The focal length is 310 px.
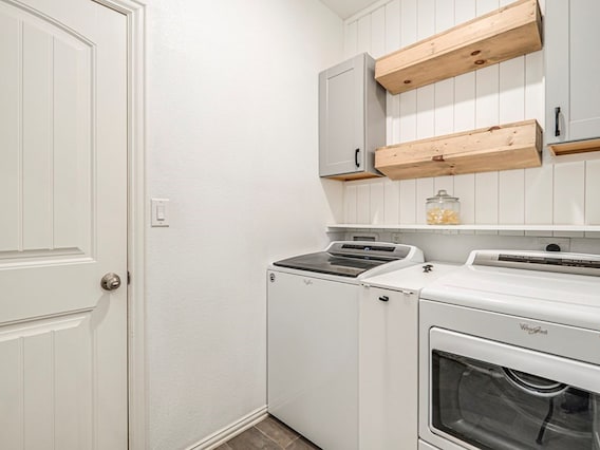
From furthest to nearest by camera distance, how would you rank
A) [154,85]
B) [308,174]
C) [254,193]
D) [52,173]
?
[308,174] > [254,193] > [154,85] > [52,173]

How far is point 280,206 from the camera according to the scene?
198 cm

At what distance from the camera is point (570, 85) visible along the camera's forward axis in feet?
4.18

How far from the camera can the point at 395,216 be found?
2182mm

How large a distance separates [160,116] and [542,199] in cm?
199

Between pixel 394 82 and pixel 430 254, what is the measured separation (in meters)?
1.17

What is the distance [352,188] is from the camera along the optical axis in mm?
2451

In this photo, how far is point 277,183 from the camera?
1.96 meters

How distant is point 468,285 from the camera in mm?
1213

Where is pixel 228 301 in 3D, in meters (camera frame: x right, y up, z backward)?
(-0.40, -0.43, -1.71)

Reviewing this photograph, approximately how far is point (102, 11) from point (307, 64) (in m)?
1.27

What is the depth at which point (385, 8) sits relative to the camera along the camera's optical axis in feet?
7.23

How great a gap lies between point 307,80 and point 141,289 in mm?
1731

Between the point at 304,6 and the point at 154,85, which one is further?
the point at 304,6

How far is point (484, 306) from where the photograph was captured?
1041 millimetres

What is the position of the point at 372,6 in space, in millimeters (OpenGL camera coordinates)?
(541, 1624, -2266)

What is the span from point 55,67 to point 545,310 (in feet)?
6.34

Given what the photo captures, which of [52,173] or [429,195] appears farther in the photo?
[429,195]

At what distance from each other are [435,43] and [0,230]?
2.18m

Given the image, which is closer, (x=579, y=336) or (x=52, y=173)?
(x=579, y=336)

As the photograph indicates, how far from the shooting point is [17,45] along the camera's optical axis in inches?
44.2

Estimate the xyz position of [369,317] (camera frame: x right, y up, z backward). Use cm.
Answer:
(32, -42, -138)

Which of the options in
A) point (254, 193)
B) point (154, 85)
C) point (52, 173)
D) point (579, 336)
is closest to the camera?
point (579, 336)
